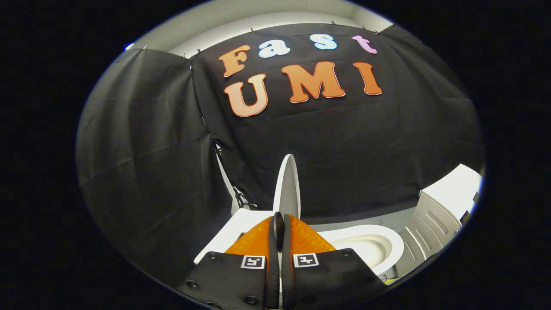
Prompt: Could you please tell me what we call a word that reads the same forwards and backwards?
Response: A palindrome

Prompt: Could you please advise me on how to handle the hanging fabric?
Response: Gently, without pulling it down.

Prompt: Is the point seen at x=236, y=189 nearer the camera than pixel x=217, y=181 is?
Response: no

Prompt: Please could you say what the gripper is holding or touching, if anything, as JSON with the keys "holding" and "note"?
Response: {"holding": "unclear", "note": "the fingers are close together by a pale, upright rounded panel, but contact cannot be confirmed"}

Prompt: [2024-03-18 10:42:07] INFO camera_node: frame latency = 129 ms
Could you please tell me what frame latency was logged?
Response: The logged frame latency was 129 ms.

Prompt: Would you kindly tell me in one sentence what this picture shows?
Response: A fisheye view shows a gripper with orange and black fingers in front of white rounded objects, with colourful letters reading "Fast UMI" on a black cloth behind.

